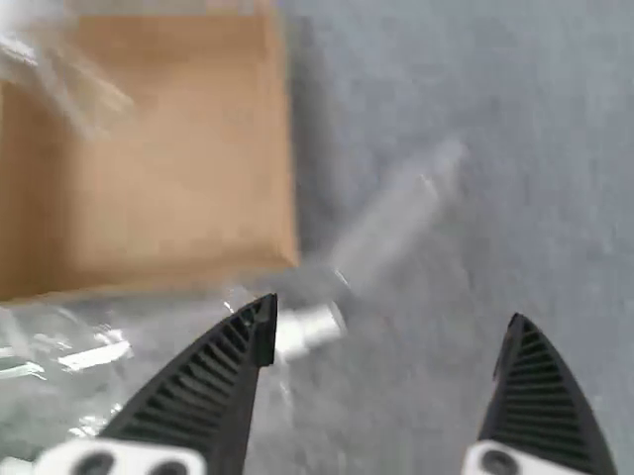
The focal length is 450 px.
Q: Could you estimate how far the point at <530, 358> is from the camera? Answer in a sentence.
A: In this image, the depth of the point at <530, 358> is roughly 0.099 m.
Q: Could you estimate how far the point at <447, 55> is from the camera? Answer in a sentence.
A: In this image, the depth of the point at <447, 55> is roughly 0.310 m.
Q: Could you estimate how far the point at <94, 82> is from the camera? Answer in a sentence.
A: In this image, the depth of the point at <94, 82> is roughly 0.302 m.
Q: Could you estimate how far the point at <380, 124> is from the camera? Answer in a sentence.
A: In this image, the depth of the point at <380, 124> is roughly 0.301 m.
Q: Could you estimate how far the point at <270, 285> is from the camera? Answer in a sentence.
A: In this image, the depth of the point at <270, 285> is roughly 0.285 m.
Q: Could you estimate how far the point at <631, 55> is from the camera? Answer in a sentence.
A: In this image, the depth of the point at <631, 55> is roughly 0.308 m.
